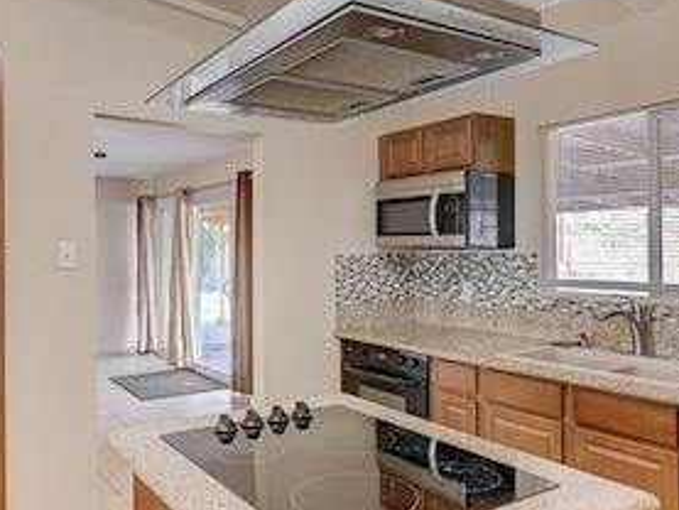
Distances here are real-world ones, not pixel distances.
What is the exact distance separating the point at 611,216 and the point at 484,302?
0.89m

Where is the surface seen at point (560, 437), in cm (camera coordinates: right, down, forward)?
(87, 72, 259)

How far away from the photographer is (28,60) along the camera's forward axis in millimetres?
2914

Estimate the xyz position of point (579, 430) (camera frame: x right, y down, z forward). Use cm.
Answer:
(92, 67, 251)

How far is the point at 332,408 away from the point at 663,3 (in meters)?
2.33

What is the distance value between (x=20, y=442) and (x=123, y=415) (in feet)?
8.07

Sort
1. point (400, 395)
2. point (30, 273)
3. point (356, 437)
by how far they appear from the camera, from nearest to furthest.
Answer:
point (356, 437), point (30, 273), point (400, 395)

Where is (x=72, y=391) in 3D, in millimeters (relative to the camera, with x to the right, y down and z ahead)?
(-1241, 632, 3058)

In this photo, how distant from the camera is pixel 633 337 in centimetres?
294

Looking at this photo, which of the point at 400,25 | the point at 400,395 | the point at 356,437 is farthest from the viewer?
the point at 400,395

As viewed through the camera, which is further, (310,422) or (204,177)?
(204,177)

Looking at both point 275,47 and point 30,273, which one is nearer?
point 275,47

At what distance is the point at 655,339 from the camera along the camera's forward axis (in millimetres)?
2896

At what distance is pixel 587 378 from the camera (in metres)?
2.46

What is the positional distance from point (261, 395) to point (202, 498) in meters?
2.53

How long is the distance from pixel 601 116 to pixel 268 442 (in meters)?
2.38

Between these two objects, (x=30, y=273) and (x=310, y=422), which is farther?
(x=30, y=273)

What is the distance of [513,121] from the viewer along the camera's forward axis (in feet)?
11.8

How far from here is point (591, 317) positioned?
318 centimetres

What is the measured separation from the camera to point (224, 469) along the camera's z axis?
4.80 ft

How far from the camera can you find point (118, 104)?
124 inches

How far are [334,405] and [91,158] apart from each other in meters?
1.79

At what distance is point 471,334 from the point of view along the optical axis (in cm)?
373
